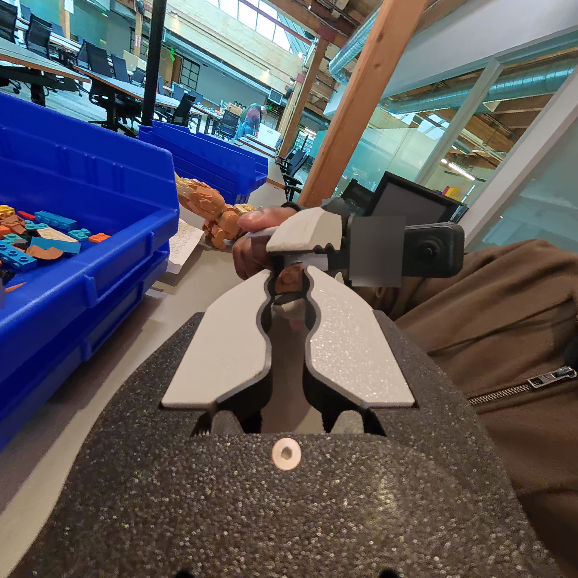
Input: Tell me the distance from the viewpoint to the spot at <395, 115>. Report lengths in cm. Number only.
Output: 423.9
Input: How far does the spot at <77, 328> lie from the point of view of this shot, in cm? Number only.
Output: 15.8
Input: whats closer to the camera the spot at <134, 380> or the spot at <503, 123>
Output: spot at <134, 380>
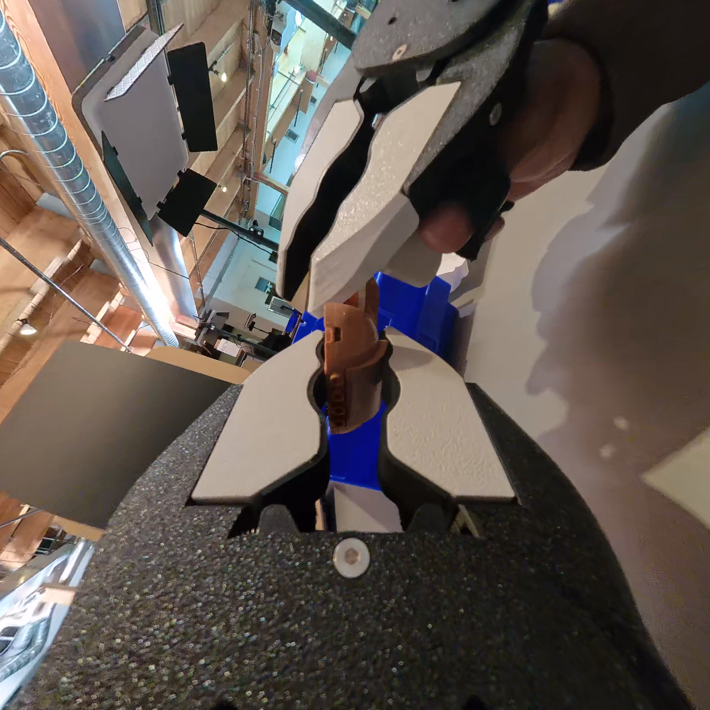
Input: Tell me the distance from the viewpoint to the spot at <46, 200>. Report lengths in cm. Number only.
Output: 288.4
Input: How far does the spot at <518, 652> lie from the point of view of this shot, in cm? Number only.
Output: 4.0
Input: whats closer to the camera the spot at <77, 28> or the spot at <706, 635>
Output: spot at <706, 635>
